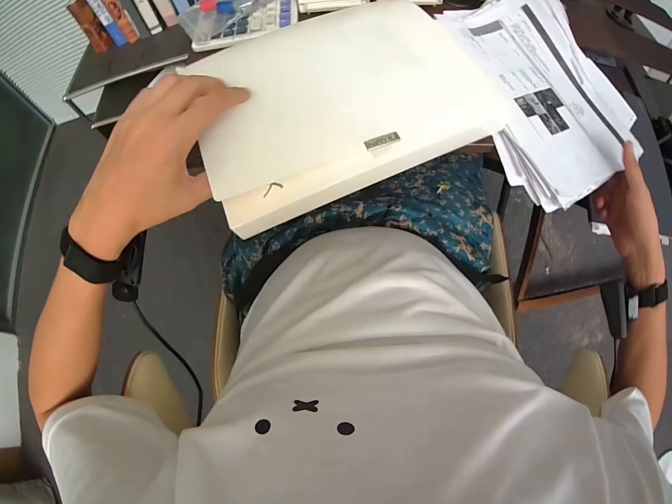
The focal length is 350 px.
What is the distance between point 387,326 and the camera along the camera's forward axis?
29.4 centimetres

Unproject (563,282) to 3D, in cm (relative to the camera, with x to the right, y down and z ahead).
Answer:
(84.0, 12.5, 106.2)

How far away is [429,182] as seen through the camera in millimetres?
568

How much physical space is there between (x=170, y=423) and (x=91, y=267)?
0.183 metres

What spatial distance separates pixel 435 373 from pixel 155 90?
12.47 inches

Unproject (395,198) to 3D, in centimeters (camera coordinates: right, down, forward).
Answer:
(9.6, -8.6, 54.5)

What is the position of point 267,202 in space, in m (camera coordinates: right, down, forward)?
(-0.062, -0.045, 0.306)

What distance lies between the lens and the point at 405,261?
349mm

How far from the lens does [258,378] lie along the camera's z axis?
261 mm

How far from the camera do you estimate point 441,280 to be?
34.2 cm

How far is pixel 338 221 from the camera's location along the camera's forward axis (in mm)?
486

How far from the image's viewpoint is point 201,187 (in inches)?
10.69

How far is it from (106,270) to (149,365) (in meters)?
0.134

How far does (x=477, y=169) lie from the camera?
59.8 cm

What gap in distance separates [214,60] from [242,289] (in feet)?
1.079

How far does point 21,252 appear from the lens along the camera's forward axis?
1.231 metres

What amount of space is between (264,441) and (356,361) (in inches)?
3.78
